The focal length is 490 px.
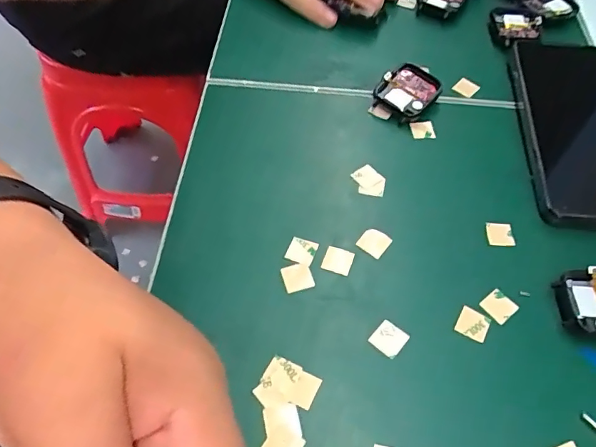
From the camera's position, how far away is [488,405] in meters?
0.229

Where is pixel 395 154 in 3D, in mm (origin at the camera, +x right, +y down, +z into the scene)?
(63, -44, 314)

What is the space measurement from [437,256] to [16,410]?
8.07 inches

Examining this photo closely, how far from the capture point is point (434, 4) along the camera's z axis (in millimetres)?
405

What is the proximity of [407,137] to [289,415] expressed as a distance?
0.194m

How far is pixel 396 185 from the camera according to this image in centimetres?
30.3

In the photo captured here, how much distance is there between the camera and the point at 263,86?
35.4 centimetres

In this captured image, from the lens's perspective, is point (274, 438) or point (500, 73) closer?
point (274, 438)

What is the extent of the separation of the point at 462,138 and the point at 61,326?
268mm

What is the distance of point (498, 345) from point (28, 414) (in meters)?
0.205

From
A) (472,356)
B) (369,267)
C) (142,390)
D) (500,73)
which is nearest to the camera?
(142,390)

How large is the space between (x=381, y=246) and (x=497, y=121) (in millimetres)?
138

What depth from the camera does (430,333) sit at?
0.247 meters

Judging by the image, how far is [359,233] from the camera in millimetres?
279

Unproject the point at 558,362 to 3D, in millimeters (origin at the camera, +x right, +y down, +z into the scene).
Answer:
(130, 69, 237)

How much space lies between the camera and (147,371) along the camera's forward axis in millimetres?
152

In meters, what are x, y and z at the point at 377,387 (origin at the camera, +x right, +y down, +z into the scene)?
(0.038, 0.078, 0.233)

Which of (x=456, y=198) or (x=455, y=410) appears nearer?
(x=455, y=410)

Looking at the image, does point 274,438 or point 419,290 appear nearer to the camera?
point 274,438

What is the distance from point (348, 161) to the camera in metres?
0.315

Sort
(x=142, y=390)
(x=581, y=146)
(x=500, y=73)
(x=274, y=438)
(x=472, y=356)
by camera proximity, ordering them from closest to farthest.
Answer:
(x=142, y=390), (x=274, y=438), (x=472, y=356), (x=500, y=73), (x=581, y=146)

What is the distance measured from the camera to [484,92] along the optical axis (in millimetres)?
350

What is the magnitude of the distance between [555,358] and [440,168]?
0.130 meters
